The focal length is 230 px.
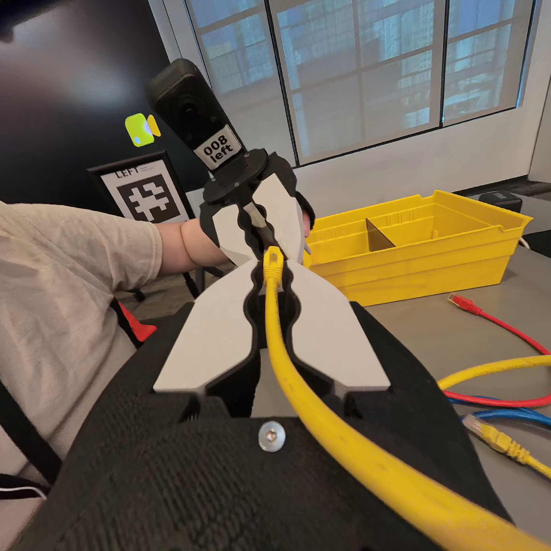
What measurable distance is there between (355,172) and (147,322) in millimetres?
2657

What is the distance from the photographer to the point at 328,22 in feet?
7.014

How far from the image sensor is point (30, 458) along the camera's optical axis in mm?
220

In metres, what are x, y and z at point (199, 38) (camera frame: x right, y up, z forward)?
(-0.724, 2.270, 2.212)

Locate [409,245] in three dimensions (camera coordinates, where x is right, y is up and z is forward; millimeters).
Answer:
(176, 39, 303)

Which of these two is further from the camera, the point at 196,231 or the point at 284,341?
the point at 196,231

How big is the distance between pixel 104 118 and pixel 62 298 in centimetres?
140.3

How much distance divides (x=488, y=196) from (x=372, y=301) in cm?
36.8

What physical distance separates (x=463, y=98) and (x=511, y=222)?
312.8 cm

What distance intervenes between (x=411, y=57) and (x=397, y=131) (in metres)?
0.604

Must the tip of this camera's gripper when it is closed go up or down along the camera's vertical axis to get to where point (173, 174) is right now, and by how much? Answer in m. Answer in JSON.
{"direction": "up", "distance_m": 0.354}

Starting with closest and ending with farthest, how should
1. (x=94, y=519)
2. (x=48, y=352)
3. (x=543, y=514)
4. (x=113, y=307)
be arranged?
(x=94, y=519)
(x=543, y=514)
(x=48, y=352)
(x=113, y=307)

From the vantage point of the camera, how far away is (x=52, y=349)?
26.9cm

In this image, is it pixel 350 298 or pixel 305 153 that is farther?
pixel 305 153

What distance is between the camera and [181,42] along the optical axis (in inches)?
85.53

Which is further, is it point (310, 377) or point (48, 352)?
point (48, 352)

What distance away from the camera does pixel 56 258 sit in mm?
311

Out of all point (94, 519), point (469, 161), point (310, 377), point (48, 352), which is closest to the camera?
point (94, 519)

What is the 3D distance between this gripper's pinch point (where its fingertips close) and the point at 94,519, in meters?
0.120

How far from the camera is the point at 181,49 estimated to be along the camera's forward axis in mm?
2194

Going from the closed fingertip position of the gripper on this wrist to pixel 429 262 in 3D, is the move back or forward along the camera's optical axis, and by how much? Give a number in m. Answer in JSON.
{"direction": "forward", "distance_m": 0.174}

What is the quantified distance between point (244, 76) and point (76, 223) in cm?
278.4

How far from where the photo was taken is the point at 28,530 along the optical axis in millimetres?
41

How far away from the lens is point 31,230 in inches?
11.73

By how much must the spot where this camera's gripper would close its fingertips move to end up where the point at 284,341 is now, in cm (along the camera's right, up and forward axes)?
(1.3, -9.3, 15.5)

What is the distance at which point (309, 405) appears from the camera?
0.182ft

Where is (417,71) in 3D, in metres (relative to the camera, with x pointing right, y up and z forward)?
(1.398, 2.010, 2.282)
